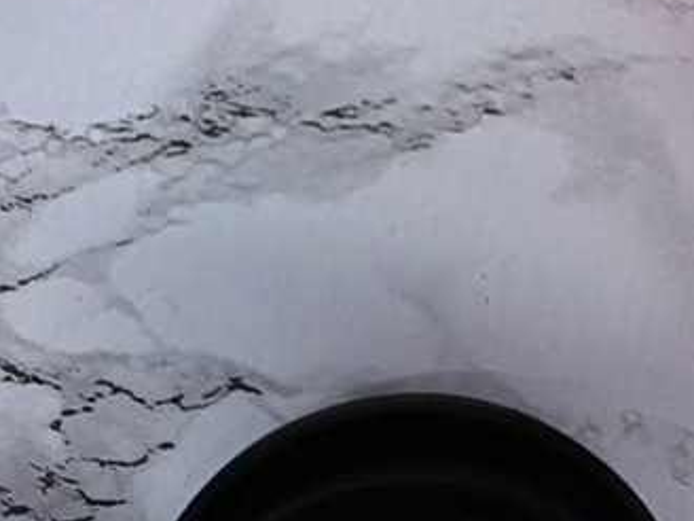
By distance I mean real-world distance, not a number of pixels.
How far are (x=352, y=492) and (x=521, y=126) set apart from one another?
0.066 metres

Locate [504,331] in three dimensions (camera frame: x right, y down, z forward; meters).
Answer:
(0.025, 0.011, 0.114)

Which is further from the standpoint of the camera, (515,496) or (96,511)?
(96,511)

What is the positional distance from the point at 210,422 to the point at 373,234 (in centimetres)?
4.0

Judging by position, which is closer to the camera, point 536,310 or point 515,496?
point 515,496

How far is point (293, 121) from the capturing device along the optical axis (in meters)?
0.122

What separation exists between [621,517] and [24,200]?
0.367ft

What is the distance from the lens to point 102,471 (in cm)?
11.4

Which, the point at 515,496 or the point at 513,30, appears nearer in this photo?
the point at 515,496

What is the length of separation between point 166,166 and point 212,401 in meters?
0.040

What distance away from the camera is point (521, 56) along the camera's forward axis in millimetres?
121

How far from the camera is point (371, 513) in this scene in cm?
9.0

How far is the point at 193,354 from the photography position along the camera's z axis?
4.58 inches

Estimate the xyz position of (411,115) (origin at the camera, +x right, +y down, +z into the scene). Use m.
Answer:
(0.011, -0.024, 0.121)

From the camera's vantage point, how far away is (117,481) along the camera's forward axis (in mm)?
114

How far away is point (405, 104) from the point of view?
121 millimetres

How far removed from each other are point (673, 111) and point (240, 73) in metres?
0.076

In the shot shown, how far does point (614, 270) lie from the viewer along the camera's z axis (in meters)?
0.114

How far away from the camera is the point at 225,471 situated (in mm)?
102

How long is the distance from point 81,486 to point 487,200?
0.083m

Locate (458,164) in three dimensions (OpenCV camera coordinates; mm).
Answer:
(18, -16, 119)
